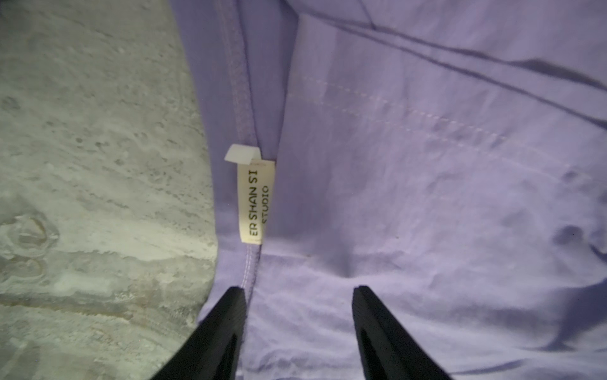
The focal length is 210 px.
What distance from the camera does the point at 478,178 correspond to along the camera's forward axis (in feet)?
0.279

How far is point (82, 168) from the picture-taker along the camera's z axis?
0.315 feet

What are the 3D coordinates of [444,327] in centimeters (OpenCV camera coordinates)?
(7.5, 6.8, 11.9)

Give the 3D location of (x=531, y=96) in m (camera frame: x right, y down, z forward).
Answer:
(0.077, -0.030, 0.072)

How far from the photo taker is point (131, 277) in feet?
0.401

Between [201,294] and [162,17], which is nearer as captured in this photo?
[162,17]

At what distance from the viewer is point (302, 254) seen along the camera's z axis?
111mm

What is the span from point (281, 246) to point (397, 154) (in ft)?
0.221

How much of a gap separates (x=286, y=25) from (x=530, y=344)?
186 millimetres

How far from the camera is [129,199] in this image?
0.335 feet

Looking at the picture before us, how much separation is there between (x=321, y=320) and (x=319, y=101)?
11.3 centimetres

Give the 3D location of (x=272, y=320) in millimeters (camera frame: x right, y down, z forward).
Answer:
(-19, 72, 131)

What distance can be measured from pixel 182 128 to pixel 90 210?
0.066 metres

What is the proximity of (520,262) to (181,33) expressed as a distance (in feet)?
0.545

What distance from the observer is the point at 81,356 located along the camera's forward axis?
0.152 metres

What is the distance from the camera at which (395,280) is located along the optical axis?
0.112m

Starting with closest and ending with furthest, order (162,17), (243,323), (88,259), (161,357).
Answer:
(162,17) → (243,323) → (88,259) → (161,357)

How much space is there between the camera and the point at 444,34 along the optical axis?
2.64 inches

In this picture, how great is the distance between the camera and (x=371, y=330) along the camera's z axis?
2.90 inches

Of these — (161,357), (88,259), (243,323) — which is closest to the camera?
(243,323)

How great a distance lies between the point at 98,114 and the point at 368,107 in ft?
0.363

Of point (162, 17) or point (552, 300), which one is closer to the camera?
point (162, 17)
